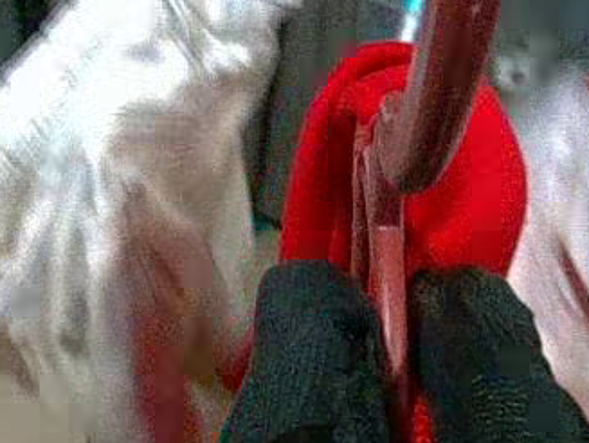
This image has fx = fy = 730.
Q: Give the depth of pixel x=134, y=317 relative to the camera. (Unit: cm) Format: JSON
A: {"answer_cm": 33.4}
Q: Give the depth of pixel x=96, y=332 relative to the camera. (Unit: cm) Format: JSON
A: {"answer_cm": 32.9}
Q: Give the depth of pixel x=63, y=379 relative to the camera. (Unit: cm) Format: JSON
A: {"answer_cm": 42.1}
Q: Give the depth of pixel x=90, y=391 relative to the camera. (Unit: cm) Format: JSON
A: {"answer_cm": 34.3}
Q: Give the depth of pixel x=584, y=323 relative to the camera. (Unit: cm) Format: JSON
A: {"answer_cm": 27.7}
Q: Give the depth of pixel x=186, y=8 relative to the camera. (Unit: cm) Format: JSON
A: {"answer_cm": 35.5}
